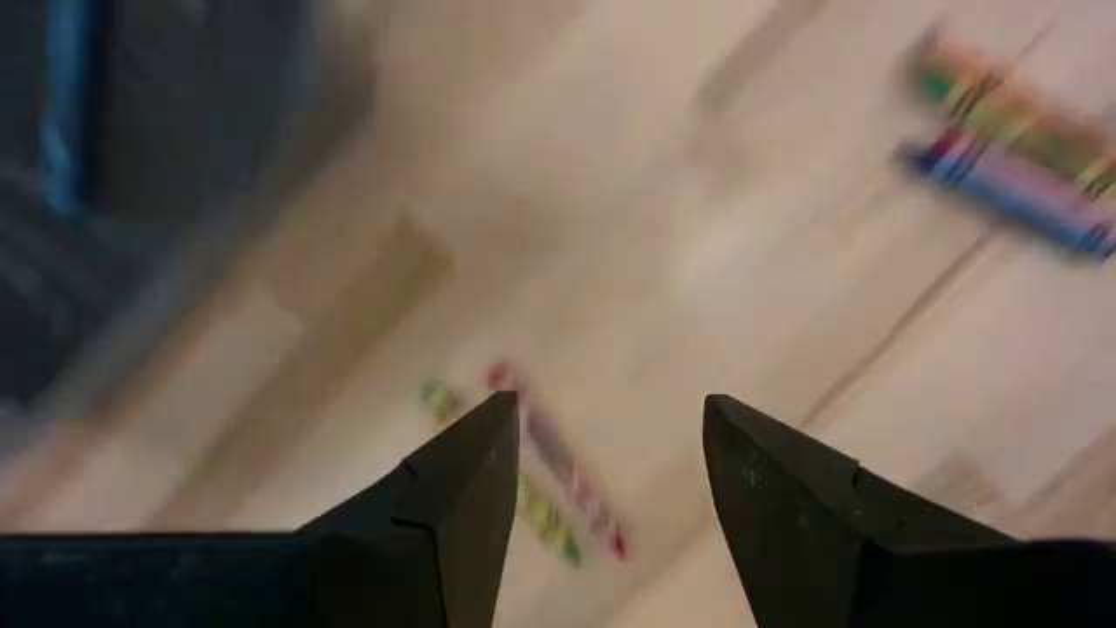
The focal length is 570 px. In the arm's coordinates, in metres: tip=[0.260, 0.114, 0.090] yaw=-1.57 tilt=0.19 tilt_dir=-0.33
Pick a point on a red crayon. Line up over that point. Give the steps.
Red crayon: pixel (564, 464)
Where the gripper would land: (575, 326)
Error right in the picture ≈ -0.004 m
Error up in the picture ≈ -0.054 m
Picture right, in the arm's axes = (cos(yaw), sin(yaw)) = (cos(-1.57), sin(-1.57)) = (0.001, -1.000)
Picture up, in the arm's axes = (-sin(yaw), cos(yaw)) = (1.000, 0.001)
Move = error right · picture right + error up · picture up = -0.004 · (0.001, -1.000) + (-0.054) · (1.000, 0.001) = (-0.054, 0.004) m
Target = tip + move = (0.260, 0.114) + (-0.054, 0.004) = (0.206, 0.118) m
Length of the move = √((-0.054)² + 0.004²) = 0.054 m
Lined up already (within 0.02 m)? 0.054 ≥ 0.02, so no
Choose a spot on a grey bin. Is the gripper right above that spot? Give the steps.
Grey bin: pixel (157, 157)
Where the gripper would land: (575, 326)
Error right in the picture ≈ -0.137 m
Error up in the picture ≈ 0.059 m
Picture right, in the arm's axes = (cos(yaw), sin(yaw)) = (cos(-1.57), sin(-1.57)) = (0.001, -1.000)
Picture up, in the arm's axes = (-sin(yaw), cos(yaw)) = (1.000, 0.001)
Move = error right · picture right + error up · picture up = -0.137 · (0.001, -1.000) + 0.059 · (1.000, 0.001) = (0.059, 0.137) m
Target = tip + move = (0.260, 0.114) + (0.059, 0.137) = (0.319, 0.251) m
Length of the move = √(0.059² + 0.137²) = 0.149 m
Lined up (within 0.02 m)? 0.149 ≥ 0.02, so no
